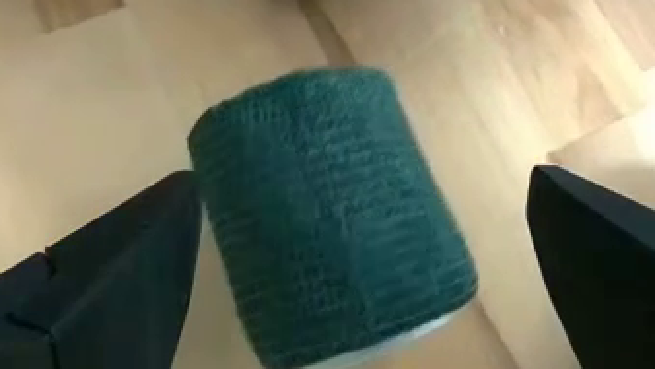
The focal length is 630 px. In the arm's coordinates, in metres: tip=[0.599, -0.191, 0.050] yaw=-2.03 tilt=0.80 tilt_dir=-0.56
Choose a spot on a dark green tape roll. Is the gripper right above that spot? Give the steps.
Dark green tape roll: at (329, 245)
Going straight down, the gripper lands at: (375, 219)
Error right in the picture: about -0.009 m
Error up in the picture: about -0.004 m
Picture right, in the arm's axes = (cos(yaw), sin(yaw)) = (cos(-2.03), sin(-2.03)) = (-0.443, -0.896)
Picture up, in the arm's axes = (-sin(yaw), cos(yaw)) = (0.896, -0.443)
Move = error right * picture right + error up * picture up = -0.009 * (-0.443, -0.896) + (-0.004) * (0.896, -0.443) = (0.000, 0.010) m
New position = tip + move = (0.599, -0.191) + (0.000, 0.010) = (0.599, -0.181) m
Distance to move = sqrt(0.000^2 + 0.010^2) = 0.010 m
Lined up (within 0.02 m)? 0.010 < 0.02, so yes
